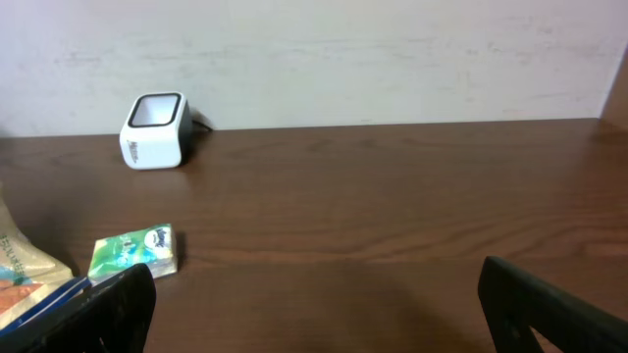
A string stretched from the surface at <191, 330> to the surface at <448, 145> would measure 45.1 centimeters.
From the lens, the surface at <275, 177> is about 45.7 centimeters away.
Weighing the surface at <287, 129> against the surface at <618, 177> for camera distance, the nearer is the surface at <618, 177>.
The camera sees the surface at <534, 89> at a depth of 57.5 centimeters.
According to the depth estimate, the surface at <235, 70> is 55.6 centimeters from the camera.
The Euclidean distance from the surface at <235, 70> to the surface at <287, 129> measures 13.9 centimeters.
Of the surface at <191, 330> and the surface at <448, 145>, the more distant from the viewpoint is the surface at <448, 145>.
